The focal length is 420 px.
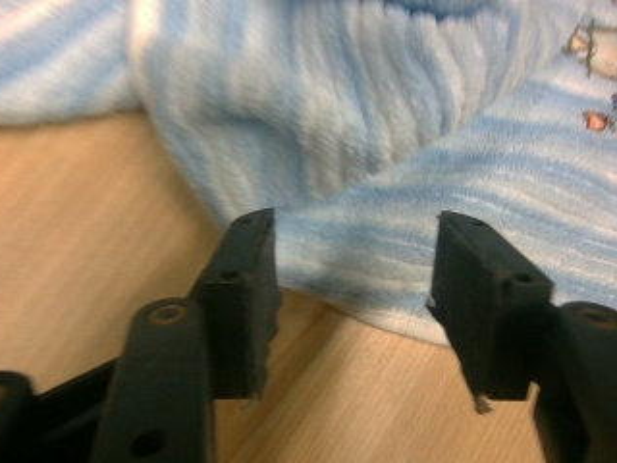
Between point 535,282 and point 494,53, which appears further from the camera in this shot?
point 494,53

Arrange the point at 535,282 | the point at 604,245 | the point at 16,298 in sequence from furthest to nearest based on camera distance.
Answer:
1. the point at 604,245
2. the point at 16,298
3. the point at 535,282

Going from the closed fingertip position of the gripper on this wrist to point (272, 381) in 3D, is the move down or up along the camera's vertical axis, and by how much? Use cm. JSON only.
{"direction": "down", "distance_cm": 4.0}

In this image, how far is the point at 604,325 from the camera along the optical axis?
0.066 m

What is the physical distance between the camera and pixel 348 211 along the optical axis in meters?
0.144

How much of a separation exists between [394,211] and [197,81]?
0.078m

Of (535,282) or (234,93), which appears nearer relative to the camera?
(535,282)

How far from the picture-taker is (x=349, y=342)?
0.137 m

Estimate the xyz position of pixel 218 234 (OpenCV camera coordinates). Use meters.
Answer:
(-0.029, 0.001, 0.138)

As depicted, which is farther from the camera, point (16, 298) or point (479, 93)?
point (479, 93)

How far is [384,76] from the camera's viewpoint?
0.147 meters

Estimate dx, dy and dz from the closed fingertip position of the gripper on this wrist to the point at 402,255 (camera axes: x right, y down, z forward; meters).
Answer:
(0.020, 0.001, 0.030)

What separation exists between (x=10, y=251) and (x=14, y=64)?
59 mm

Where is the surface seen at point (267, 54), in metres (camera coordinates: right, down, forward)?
(-0.014, -0.060, 0.143)

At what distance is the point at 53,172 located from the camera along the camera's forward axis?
5.34 inches

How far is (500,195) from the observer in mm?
151

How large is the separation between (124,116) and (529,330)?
134mm

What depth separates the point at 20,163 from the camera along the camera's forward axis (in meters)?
0.135

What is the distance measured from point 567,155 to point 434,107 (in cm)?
5.7

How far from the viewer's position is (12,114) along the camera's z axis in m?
0.132

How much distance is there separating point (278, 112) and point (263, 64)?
0.019m

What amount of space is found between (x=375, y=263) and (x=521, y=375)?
0.069 metres

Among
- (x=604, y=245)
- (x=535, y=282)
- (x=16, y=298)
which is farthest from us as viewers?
(x=604, y=245)

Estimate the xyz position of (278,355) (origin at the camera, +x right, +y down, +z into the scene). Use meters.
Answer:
(-0.009, 0.040, 0.134)

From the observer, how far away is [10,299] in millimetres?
128

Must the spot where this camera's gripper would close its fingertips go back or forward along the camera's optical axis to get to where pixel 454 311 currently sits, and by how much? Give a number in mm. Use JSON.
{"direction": "back", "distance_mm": 22}

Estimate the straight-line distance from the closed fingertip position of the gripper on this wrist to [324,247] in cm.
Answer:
2.8
